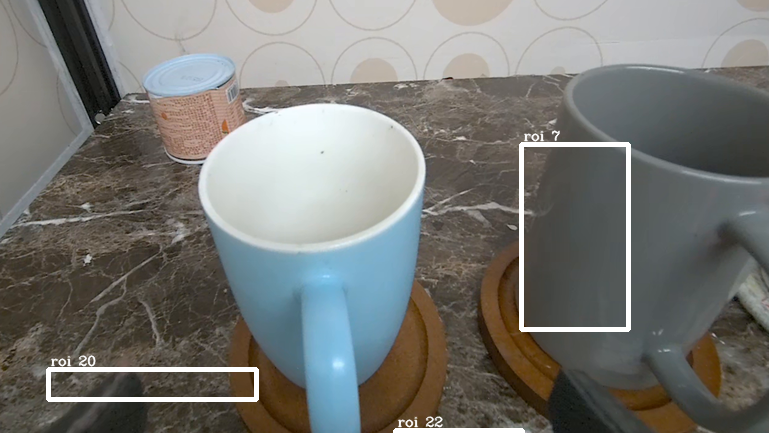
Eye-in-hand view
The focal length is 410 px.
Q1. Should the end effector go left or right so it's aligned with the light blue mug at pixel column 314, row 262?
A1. left

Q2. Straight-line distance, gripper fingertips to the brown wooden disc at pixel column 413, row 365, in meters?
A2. 0.116 m

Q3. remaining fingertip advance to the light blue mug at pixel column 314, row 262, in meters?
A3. 0.034 m

